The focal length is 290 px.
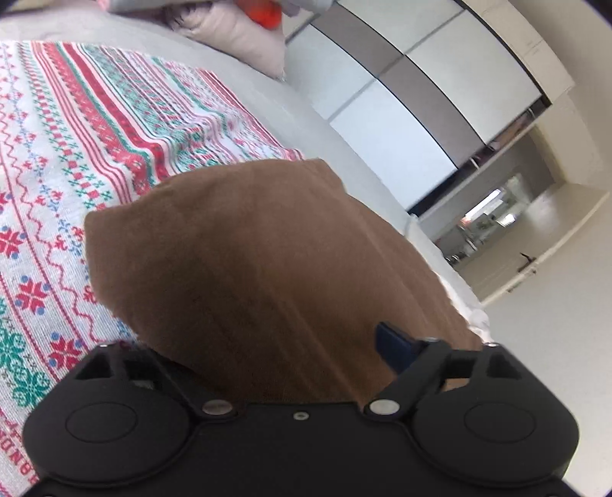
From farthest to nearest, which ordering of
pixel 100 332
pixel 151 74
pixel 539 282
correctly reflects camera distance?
pixel 539 282, pixel 151 74, pixel 100 332

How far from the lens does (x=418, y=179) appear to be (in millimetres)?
1771

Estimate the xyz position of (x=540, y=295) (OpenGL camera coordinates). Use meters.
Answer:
(1.609, -0.231, -1.385)

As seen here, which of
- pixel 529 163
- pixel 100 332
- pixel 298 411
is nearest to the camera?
pixel 298 411

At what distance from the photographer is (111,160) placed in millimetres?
144

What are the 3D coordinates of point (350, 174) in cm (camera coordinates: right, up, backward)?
(13.0, 22.2, -70.0)

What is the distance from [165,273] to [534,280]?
2.219 m

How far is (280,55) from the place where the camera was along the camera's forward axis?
33.83 inches

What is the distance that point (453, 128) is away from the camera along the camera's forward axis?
156.7cm

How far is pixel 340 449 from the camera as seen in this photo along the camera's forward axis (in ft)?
0.156

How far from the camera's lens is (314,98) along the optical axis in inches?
70.39

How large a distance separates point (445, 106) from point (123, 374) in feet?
6.843

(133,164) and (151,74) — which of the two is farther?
(151,74)

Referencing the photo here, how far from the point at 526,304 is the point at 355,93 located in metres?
1.860

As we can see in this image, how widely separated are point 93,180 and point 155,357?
0.370 ft

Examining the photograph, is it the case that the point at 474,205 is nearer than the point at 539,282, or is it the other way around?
the point at 539,282

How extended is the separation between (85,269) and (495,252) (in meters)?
2.654

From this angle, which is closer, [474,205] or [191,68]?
[191,68]

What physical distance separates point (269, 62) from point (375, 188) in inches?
23.21

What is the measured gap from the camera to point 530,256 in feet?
5.207

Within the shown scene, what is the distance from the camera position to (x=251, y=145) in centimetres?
33.4

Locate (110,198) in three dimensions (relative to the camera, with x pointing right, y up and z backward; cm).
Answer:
(-10.4, 3.4, -13.0)

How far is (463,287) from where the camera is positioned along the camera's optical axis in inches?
41.54
